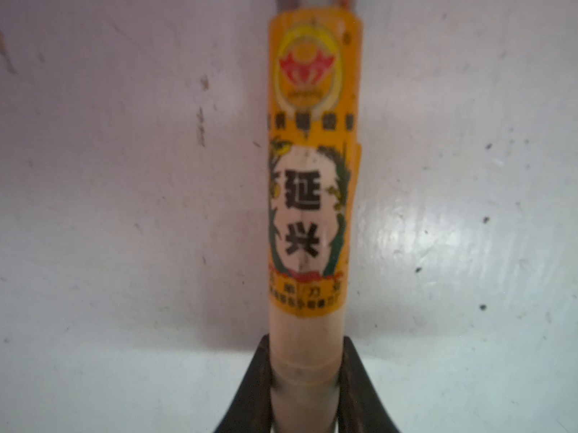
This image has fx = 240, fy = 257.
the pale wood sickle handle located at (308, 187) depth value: 54 mm
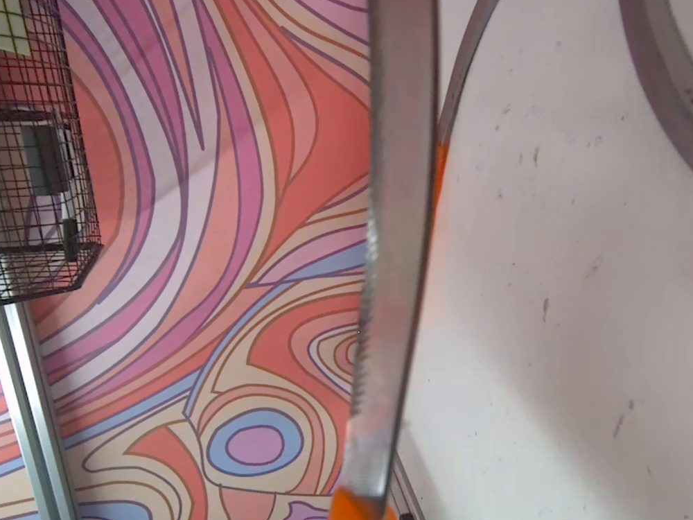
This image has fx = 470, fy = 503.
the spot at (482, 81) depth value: 252 mm
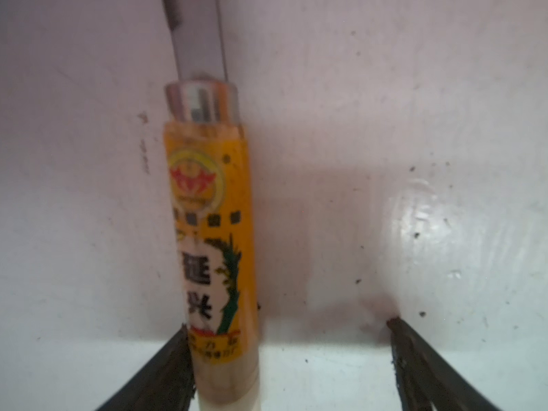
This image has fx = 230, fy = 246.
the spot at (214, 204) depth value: 64 mm
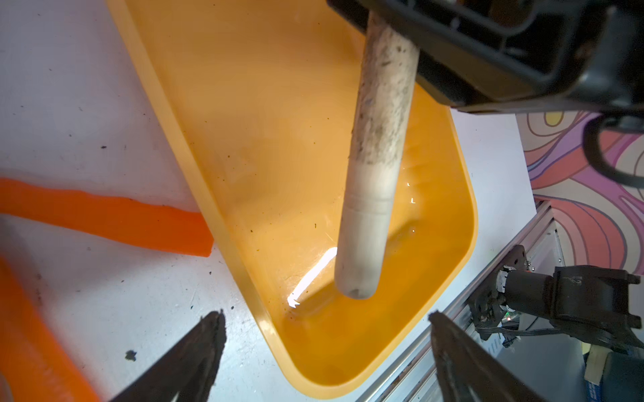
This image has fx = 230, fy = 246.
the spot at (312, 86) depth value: 236 mm
